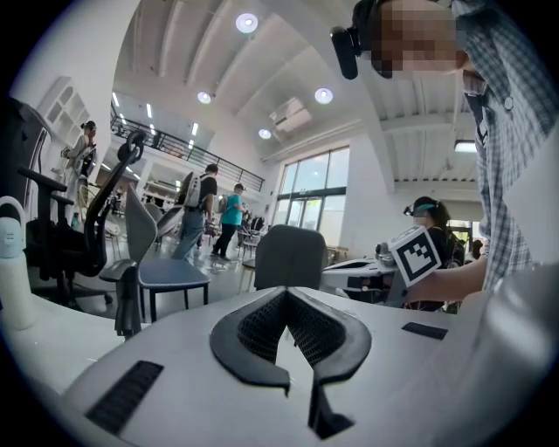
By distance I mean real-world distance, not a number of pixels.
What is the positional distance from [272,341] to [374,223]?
11.508 feet

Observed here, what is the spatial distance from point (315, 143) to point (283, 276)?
5.297 metres

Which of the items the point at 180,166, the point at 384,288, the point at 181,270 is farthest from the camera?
the point at 180,166

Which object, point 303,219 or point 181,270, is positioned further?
point 303,219

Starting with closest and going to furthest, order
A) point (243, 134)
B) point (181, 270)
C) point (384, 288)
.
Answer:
1. point (384, 288)
2. point (181, 270)
3. point (243, 134)

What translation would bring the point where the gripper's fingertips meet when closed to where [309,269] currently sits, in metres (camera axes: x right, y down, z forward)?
(0.142, 0.206, 0.587)

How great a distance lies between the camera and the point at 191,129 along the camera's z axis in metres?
3.897

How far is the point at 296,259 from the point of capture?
0.698 metres

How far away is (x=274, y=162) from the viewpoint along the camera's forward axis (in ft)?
20.097

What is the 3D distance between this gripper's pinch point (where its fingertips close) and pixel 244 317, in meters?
0.056

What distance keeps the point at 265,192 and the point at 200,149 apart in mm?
3307

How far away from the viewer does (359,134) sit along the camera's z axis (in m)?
3.446

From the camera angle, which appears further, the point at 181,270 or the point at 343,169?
the point at 343,169

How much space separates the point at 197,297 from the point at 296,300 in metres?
1.446

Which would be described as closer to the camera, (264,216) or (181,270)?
(181,270)

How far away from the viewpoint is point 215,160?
471.4 cm

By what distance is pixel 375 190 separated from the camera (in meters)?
2.925

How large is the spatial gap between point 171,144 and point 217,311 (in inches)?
240.70

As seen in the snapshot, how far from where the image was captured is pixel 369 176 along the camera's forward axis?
10.070 feet

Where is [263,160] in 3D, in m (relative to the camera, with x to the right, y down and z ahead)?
(-0.909, -2.973, 5.950)

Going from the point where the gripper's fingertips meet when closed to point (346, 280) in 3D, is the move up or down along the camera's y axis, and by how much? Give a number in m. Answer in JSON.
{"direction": "down", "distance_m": 0.044}

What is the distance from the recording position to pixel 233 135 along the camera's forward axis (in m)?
4.908

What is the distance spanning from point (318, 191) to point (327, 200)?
494 mm

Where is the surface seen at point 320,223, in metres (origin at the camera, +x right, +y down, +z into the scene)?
(1.251, 0.027, 4.193)

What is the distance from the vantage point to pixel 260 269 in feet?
2.351

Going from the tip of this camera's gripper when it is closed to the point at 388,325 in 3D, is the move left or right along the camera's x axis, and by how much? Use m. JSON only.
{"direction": "right", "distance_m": 0.045}

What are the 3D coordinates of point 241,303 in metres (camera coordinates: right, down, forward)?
(-0.026, 0.052, 0.075)
